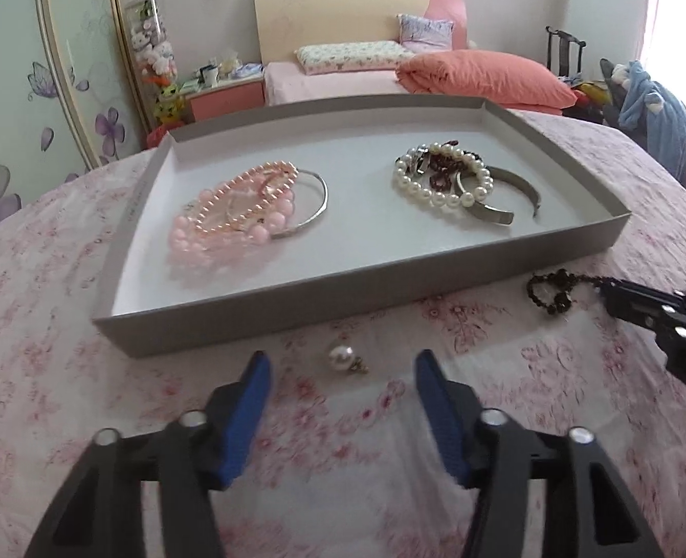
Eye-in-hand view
What's the z-distance of pixel column 333, row 507 from the camera?
1: 14cm
2: 9cm
Answer:
2
depth of pixel column 597, row 155
1: 19cm
2: 28cm
3: 8cm
4: 12cm
Answer:
2
Tell me how far into the scene pixel column 378, row 12 sits, measured from the camera.
1: 270cm
2: 150cm
Answer:
2
